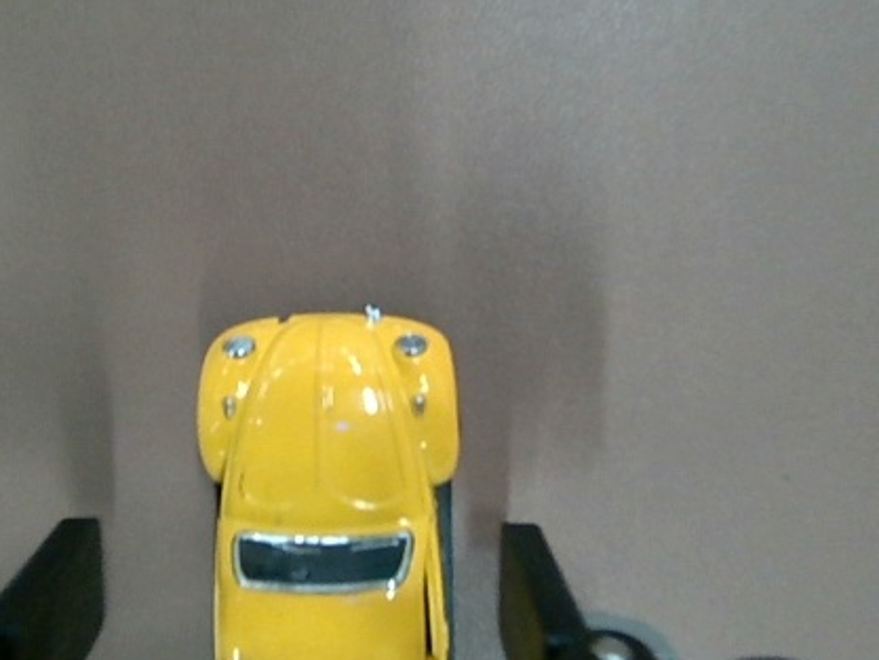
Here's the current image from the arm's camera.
**Question:** Tell me how the hand must move, in its own frame, to be at the yellow beetle car at <325, 523>. Reply in plain English.
**Answer:** In the end effector's own frame, reaching the yellow beetle car at <325, 523> takes a move of 5mm right, 21mm up and 32mm back.

